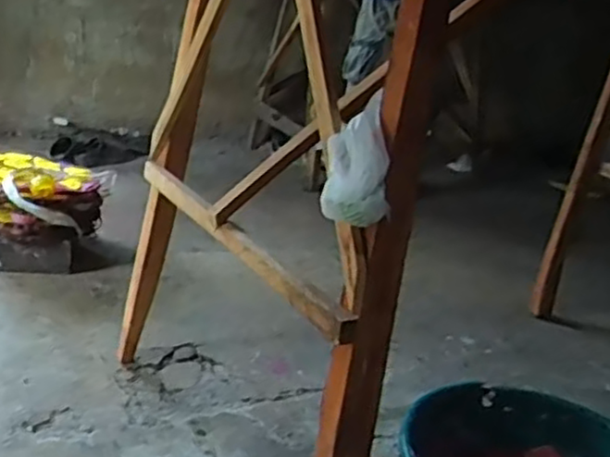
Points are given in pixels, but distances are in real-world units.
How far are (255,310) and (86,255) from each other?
1.630ft

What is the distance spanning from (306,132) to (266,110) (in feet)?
6.541

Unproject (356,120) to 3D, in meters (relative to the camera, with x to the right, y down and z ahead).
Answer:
(0.054, -0.116, 0.777)

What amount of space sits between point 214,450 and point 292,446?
147mm

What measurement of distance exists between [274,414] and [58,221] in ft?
2.498

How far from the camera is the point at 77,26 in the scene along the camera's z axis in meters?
2.698

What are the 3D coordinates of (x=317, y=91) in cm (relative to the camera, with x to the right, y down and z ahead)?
(1.3, -15.8, 82.4)

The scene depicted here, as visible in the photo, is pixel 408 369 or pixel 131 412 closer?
pixel 131 412

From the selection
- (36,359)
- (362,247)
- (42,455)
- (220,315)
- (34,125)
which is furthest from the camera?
(34,125)

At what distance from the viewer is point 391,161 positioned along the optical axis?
2.502ft

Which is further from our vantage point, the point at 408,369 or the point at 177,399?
the point at 408,369

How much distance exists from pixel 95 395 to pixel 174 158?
0.500m

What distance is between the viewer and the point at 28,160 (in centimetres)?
189.6

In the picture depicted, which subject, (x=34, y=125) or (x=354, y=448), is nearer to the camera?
(x=354, y=448)

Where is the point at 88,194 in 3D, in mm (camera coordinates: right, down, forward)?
(-581, -91, 1829)

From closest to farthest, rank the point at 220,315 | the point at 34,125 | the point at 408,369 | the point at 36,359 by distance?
the point at 36,359
the point at 408,369
the point at 220,315
the point at 34,125

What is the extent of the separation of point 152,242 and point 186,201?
0.231m

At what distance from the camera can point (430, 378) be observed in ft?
5.271

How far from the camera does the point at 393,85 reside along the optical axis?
75.2cm

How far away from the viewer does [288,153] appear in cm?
99.9

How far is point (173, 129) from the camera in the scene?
4.078 feet

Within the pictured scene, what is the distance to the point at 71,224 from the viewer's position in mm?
1764

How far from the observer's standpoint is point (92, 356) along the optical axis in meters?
1.447
